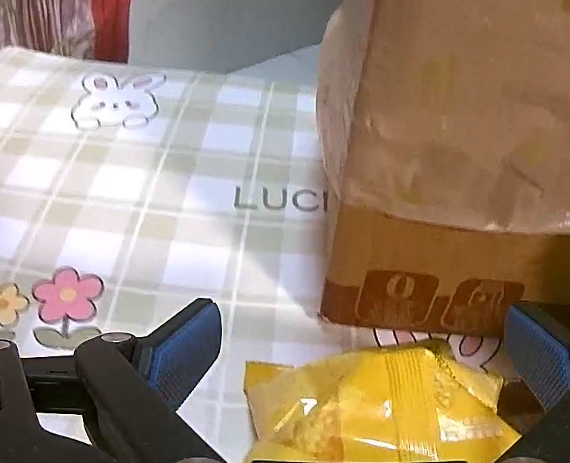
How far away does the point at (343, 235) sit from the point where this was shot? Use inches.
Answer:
9.3 inches, roughly.
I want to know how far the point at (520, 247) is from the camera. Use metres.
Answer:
Roughly 0.227 metres.
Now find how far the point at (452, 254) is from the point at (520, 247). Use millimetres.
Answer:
~31 millimetres
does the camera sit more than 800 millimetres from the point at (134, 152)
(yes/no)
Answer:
No.
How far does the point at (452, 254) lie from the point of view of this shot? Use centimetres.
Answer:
23.5 centimetres from the camera.
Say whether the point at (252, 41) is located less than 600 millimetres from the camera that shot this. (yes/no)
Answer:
No.
